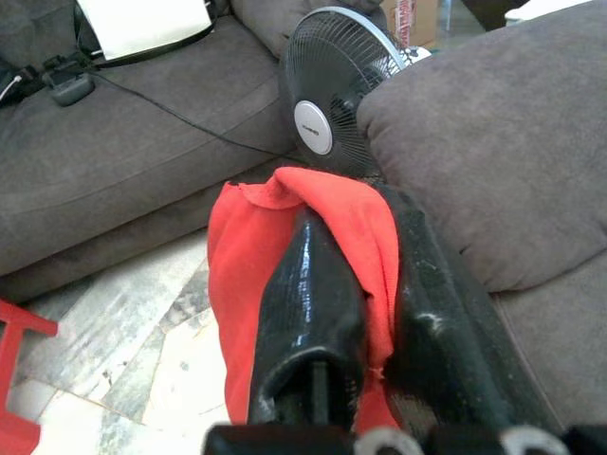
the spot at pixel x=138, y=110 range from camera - 81 cm
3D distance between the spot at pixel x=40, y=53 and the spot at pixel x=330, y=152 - 90 cm
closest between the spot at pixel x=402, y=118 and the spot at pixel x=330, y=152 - the spot at pixel x=402, y=118
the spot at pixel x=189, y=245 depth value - 108 cm
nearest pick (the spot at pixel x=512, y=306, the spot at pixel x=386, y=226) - the spot at pixel x=386, y=226
